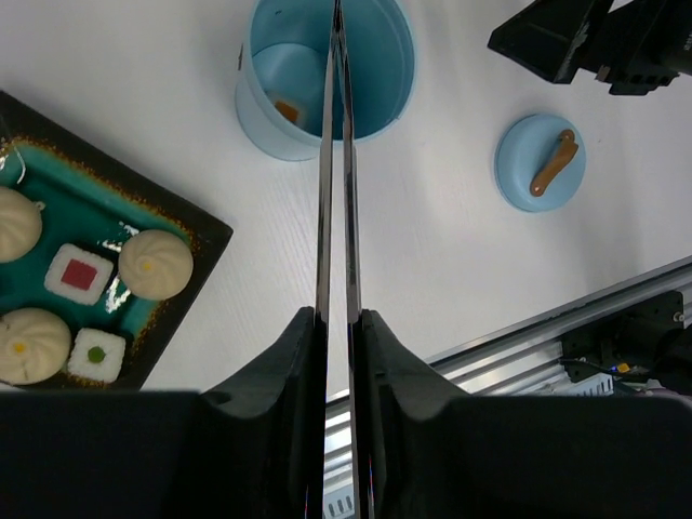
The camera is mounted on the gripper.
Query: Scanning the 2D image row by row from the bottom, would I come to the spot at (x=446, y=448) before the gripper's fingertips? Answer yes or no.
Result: Yes
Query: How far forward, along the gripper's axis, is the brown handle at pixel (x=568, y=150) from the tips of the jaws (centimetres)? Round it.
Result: 30 centimetres
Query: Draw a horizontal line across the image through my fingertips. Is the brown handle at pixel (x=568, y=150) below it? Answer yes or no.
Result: No
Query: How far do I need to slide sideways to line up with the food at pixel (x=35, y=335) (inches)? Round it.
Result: Left by 9 inches
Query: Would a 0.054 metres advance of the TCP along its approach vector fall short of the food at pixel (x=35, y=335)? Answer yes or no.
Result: Yes
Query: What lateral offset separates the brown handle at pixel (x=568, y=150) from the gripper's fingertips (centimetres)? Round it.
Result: Right by 23 centimetres
